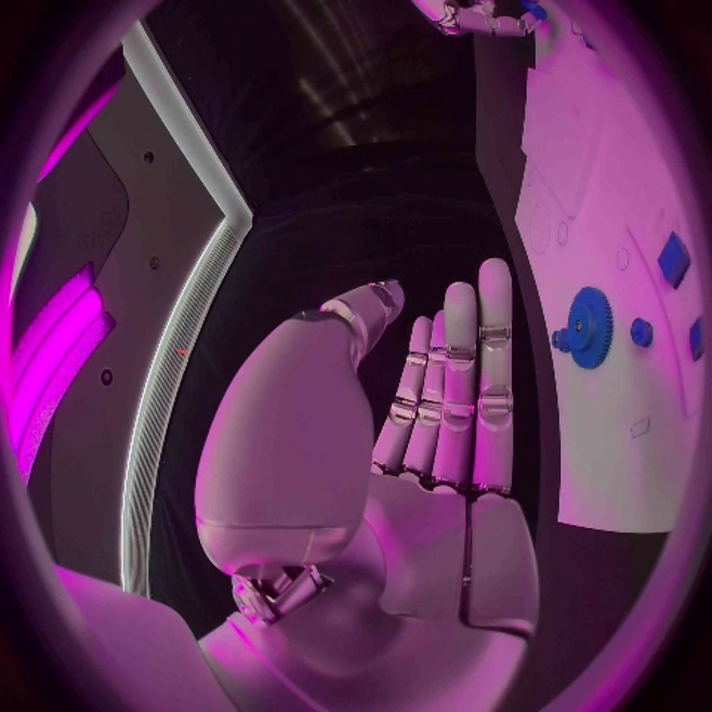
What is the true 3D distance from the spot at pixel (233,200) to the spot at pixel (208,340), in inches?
Approx. 38.9in.
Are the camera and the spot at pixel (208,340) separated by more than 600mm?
Yes.
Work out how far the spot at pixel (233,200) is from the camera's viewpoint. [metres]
Approx. 1.317m.
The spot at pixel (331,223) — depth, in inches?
Approx. 42.6in.
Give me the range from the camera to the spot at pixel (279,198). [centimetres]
Approx. 139.8cm.
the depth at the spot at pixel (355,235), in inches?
Approx. 38.9in.
